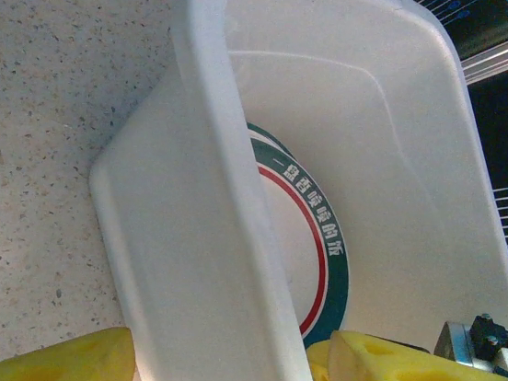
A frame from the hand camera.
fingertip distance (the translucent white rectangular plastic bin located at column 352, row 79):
23.2 cm.
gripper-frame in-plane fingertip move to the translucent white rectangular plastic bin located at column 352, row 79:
Right: 8.7 cm, up: 4.5 cm.
